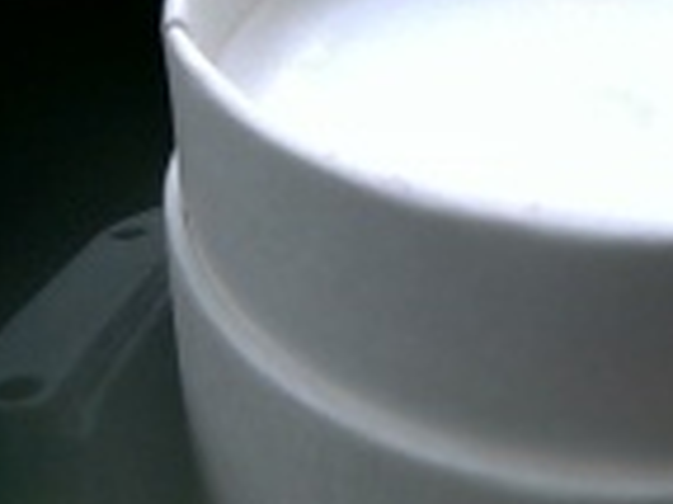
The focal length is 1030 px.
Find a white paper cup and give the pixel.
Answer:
(628, 341)

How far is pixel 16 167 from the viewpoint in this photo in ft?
4.054

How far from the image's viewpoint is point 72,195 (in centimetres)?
126.3

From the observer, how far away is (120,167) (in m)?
1.270

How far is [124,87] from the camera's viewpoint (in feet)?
4.092

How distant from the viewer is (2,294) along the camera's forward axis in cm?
127.5

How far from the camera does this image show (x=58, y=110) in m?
1.234

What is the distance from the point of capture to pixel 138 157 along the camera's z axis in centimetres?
127.4
